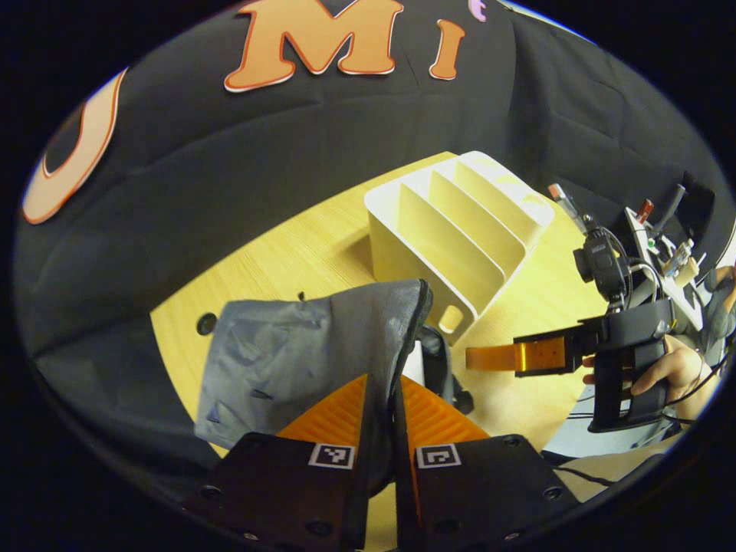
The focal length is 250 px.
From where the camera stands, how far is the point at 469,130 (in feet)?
2.545

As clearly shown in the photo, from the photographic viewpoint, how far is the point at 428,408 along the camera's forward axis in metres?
0.096

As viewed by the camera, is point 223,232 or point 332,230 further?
point 332,230

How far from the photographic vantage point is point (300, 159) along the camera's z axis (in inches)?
18.76

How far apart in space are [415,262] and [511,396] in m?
0.321

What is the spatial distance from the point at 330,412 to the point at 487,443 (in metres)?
0.068

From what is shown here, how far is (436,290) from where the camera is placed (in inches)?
13.32

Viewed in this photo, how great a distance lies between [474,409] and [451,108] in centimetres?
98.6

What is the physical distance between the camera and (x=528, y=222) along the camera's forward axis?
15.95 inches

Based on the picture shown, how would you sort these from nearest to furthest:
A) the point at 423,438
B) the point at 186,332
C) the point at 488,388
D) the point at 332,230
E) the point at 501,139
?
1. the point at 423,438
2. the point at 488,388
3. the point at 186,332
4. the point at 332,230
5. the point at 501,139

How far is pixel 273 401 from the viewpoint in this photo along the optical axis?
0.306 metres

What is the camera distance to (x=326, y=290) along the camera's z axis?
484mm

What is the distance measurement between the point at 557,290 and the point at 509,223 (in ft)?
0.725

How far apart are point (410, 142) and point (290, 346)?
29.46 inches

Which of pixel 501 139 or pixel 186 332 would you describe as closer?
pixel 186 332

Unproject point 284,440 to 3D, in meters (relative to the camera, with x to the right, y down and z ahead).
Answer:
(-0.030, 0.064, 0.062)

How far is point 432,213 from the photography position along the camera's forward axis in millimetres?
379

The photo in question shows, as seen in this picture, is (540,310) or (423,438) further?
(540,310)

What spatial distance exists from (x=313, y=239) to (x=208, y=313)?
1.030ft

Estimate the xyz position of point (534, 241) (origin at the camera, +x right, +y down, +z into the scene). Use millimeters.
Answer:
(344, -83, 419)

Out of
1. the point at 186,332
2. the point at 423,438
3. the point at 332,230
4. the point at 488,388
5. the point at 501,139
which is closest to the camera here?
the point at 423,438

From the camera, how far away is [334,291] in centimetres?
48.2

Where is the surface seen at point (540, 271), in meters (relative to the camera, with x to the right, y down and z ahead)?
(0.413, -0.016, 0.481)
